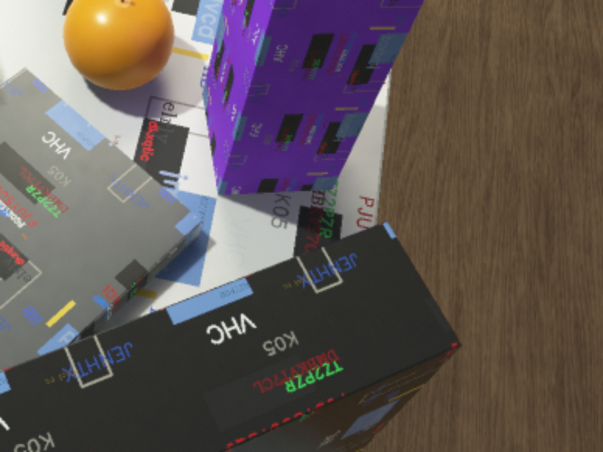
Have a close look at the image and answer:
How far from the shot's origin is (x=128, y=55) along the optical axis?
599mm

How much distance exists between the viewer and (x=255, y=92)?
530 millimetres

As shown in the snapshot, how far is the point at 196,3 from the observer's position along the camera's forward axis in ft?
2.268

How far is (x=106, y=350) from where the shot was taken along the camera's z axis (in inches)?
14.26

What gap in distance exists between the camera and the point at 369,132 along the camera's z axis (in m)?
0.671

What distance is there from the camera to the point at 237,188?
621mm

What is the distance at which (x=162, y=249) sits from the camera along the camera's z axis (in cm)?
58.0

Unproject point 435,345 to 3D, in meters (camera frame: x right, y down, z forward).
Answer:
(0.050, 0.044, 0.391)

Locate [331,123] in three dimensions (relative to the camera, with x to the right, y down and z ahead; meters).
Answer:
(0.017, -0.057, 0.572)

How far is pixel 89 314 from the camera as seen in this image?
0.553 metres

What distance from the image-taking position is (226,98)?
584 mm
